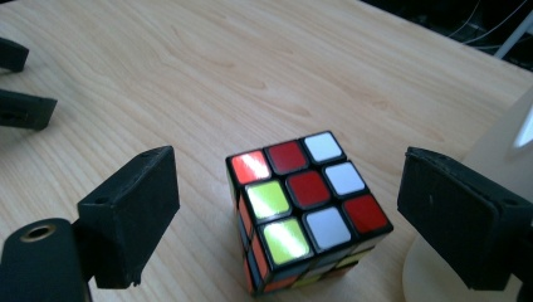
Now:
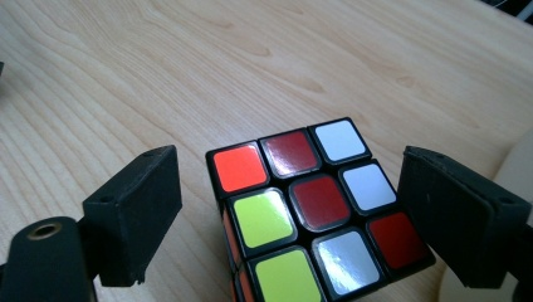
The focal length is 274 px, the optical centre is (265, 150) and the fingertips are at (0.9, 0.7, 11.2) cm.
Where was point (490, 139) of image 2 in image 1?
[453, 149]
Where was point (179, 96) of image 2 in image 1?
[191, 122]
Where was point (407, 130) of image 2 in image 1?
[382, 144]
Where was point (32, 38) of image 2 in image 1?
[74, 81]
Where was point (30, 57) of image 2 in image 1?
[73, 96]
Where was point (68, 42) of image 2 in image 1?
[102, 83]
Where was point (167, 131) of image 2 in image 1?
[182, 150]
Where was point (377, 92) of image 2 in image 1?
[356, 114]
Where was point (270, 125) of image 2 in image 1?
[266, 143]
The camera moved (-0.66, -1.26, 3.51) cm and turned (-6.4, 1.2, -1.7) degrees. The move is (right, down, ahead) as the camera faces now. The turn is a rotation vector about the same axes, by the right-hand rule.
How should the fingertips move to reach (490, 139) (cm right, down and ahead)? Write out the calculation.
In image 1: (453, 149)
Lens distortion: small
Corrected for the turn = (453, 149) rotated by (6.4, -1.2, 1.7) degrees = (446, 124)
Disparity in x = 446 − 490 = -44 px
Pixels from centre = 446 − 265 = 181 px
Depth = (focal length × move right − pixels from centre × move ahead) / disparity = (274 × (-0.66) − 181 × 3.51) / (-44) = (-180.84 − 635.31) / (-44) = -816.15 / (-44) = 18.5 cm
Right of the camera ≈ 15.4 cm
Down from the camera ≈ -0.8 cm
Offset = (right, down, depth) − fingertips = (15.4, -0.8, 18.5) − (0.9, 0.7, 11.2) = (14.5, -1.5, 7.3) cm
Between the fingers? no
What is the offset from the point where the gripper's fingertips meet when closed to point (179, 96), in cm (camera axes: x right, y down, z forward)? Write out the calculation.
In image 1: (191, 122)
Lens distortion: small
Corrected for the turn = (191, 122) rotated by (6.4, -1.2, 1.7) degrees = (185, 88)
Disparity in y = 88 − 96 = -8 px, too small to triangulate
Estimated depth ≈ 17.4 cm
Right of the camera = (x − centre x) × depth / focal length = (179 − 265) × 17.4 / 274 = -5.5 cm
Down from the camera = (y − centre y) × depth / focal length = (96 − 150) × 17.4 / 274 = -3.4 cm
Offset = (right, down, depth) − fingertips = (-5.5, -3.4, 17.4) − (0.9, 0.7, 11.2) = (-6.4, -4.1, 6.2) cm
Between the fingers? no
